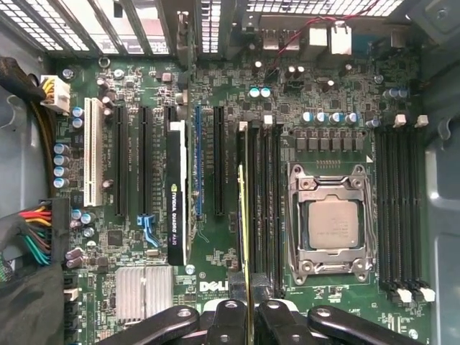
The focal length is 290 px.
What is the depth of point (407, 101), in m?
0.257
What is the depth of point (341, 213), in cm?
24.2
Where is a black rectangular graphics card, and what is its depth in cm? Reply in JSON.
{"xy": [176, 194], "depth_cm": 17.1}
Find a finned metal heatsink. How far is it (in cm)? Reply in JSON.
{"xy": [141, 290], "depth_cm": 22.5}
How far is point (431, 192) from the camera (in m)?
0.252
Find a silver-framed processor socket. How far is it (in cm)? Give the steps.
Pixel: (329, 218)
Edge pixels: (331, 176), (331, 273)
Apparent size = 273 − 176 = 97 px
Real size ≈ 8.3 cm
Distance from the camera = focal length × real size ÷ apparent size = 290 × 8.3 ÷ 97 = 24.8 cm
